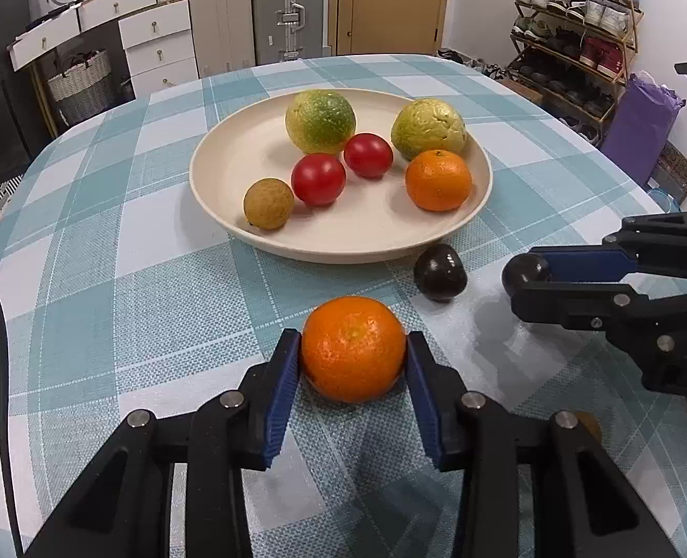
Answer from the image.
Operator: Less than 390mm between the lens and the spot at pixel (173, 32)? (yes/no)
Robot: no
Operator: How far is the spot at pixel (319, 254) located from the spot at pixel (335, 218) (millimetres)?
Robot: 53mm
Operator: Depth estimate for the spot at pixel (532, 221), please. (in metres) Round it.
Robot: 0.19m
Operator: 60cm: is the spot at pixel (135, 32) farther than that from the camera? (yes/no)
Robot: yes
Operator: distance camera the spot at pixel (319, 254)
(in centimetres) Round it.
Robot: 13cm
